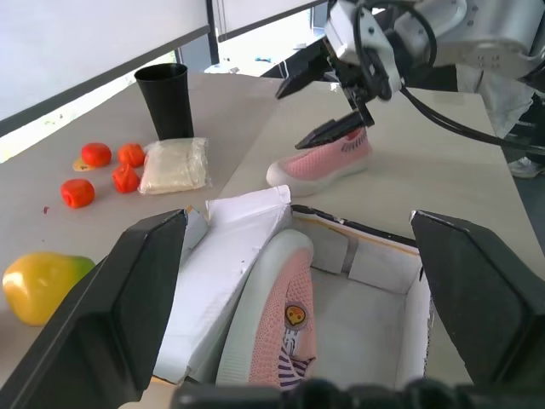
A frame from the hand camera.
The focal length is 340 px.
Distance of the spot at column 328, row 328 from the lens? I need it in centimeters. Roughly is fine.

29

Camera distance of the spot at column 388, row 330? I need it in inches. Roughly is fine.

11

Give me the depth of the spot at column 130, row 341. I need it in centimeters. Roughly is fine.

6

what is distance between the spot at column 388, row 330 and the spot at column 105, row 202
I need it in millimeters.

365

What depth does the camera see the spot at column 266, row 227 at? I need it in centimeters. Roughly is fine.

29

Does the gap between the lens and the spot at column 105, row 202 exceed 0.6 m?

Nope

